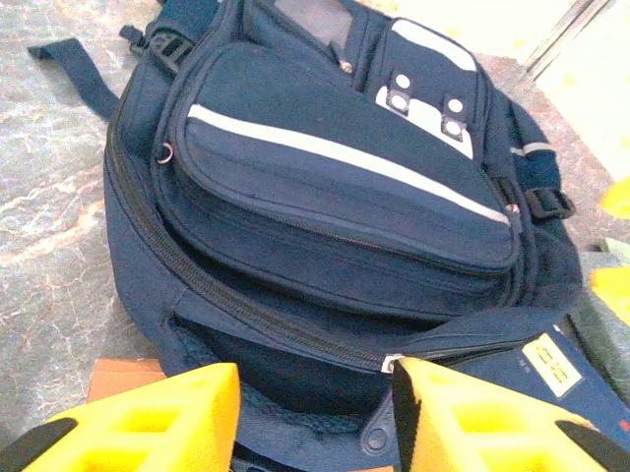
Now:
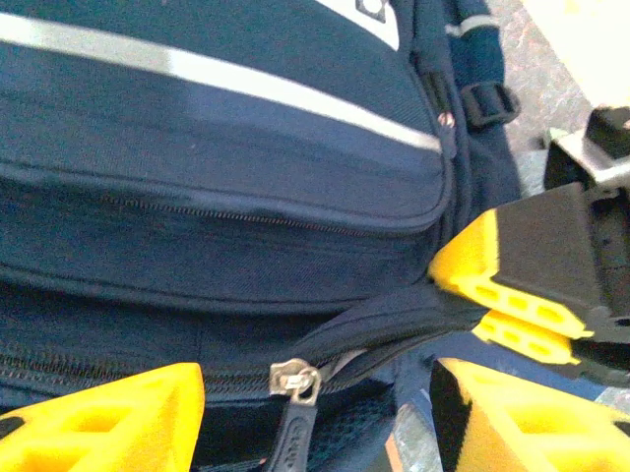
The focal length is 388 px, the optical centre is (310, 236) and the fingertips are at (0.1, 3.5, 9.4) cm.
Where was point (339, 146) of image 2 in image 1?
[433, 210]
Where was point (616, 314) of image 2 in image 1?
out of view
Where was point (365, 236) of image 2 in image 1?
[453, 270]
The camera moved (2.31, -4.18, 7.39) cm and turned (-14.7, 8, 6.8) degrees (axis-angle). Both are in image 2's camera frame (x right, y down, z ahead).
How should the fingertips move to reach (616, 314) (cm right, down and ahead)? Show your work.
In image 1: out of view, so can't triangulate
Depth ≈ 13.1 cm
Right of the camera ≈ 10.5 cm
Down from the camera ≈ 2.6 cm
From the fingertips = (right, down, depth) - fingertips = (10.5, 2.6, 13.1) - (0.1, 3.5, 9.4) = (10.4, -0.9, 3.7) cm
Between the fingers? no
